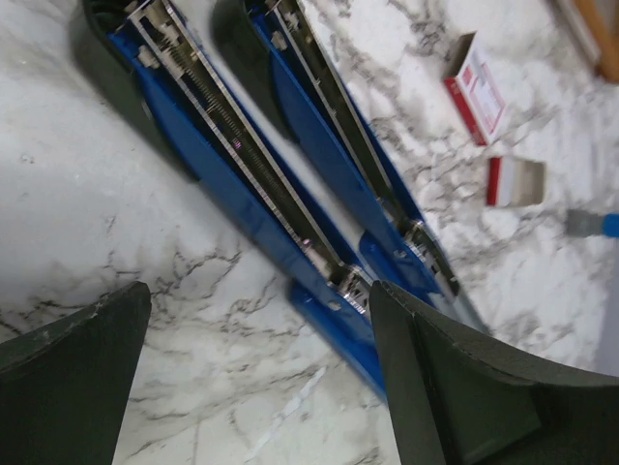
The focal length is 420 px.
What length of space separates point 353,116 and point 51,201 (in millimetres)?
118

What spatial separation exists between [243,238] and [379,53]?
0.422 feet

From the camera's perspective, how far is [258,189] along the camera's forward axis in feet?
0.49

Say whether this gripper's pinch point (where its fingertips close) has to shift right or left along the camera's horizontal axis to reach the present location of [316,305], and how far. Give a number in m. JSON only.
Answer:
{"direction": "right", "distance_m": 0.021}

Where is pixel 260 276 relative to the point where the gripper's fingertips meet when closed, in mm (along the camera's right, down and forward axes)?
(-4, -1, 39)

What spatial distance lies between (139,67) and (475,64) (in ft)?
0.77

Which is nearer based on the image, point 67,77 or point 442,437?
point 442,437

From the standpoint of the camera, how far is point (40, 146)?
0.398 feet

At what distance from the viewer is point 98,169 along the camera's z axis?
0.13 metres

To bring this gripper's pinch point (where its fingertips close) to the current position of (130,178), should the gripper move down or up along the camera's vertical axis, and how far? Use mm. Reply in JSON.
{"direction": "up", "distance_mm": 39}

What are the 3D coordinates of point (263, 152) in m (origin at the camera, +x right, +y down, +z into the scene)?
(-0.016, -0.028, 0.148)

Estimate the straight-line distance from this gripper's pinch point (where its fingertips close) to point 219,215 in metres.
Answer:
0.04

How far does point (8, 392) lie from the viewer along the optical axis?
67 mm

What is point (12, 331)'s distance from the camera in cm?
12.1

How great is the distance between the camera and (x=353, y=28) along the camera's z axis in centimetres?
21.2

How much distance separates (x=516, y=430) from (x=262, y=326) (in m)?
0.14

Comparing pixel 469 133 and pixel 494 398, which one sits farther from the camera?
pixel 469 133

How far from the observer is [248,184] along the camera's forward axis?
5.74 inches

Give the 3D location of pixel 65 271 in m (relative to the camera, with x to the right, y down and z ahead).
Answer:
(-0.079, 0.013, 0.130)

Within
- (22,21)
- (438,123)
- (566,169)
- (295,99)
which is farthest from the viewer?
(566,169)

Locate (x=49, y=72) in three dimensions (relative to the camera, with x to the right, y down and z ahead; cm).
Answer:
(-7.9, -4.8, 12.1)

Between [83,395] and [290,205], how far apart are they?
0.09 m

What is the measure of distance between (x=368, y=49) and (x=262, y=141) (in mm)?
107

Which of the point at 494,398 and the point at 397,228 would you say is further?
the point at 397,228

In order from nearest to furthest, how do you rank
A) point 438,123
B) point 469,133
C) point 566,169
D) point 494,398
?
point 494,398, point 438,123, point 469,133, point 566,169

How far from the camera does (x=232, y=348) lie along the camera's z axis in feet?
0.59

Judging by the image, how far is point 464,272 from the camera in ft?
1.07
